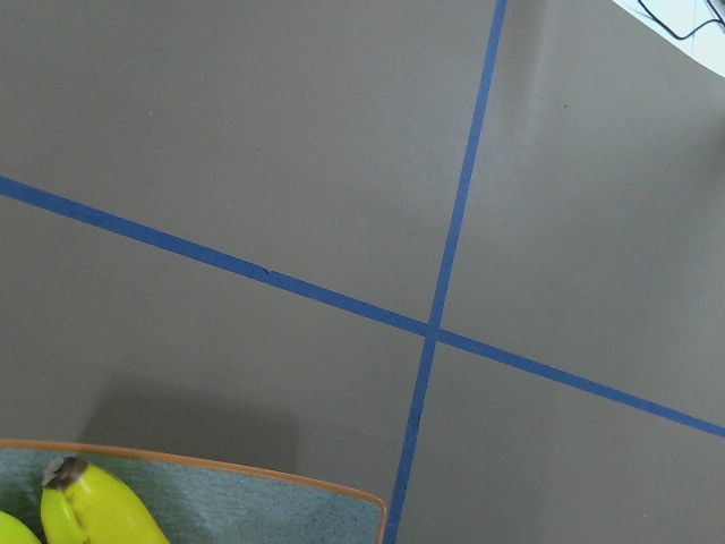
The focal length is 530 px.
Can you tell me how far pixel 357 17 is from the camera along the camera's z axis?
41.2cm

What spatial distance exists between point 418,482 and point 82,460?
232 millimetres

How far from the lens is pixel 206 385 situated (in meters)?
0.327

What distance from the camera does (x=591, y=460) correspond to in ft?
1.474

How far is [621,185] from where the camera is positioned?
51.4 cm

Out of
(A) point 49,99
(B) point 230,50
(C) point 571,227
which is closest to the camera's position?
(A) point 49,99

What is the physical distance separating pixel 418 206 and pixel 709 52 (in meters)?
0.698

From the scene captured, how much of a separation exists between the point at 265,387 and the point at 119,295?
0.106m

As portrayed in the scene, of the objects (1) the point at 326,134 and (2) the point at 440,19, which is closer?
(1) the point at 326,134

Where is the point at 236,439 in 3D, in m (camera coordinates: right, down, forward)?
(-0.079, 0.104, 0.330)

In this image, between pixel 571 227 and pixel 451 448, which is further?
pixel 571 227

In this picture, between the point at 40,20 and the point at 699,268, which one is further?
the point at 699,268

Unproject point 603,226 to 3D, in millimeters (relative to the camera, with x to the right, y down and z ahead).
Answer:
(227, -45, 495)

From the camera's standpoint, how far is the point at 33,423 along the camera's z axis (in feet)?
0.939

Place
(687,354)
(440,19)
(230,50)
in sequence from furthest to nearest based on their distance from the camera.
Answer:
1. (687,354)
2. (440,19)
3. (230,50)

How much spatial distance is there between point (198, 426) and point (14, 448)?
108 millimetres

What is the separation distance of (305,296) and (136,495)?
162 mm

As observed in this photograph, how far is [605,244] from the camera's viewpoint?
0.494 metres

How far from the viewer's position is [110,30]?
1.090ft

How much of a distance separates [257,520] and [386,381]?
13.3cm

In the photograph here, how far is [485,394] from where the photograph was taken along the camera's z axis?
41.3cm

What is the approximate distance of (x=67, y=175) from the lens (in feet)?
1.019

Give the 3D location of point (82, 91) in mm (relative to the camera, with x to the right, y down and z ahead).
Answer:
(-171, -112, 320)
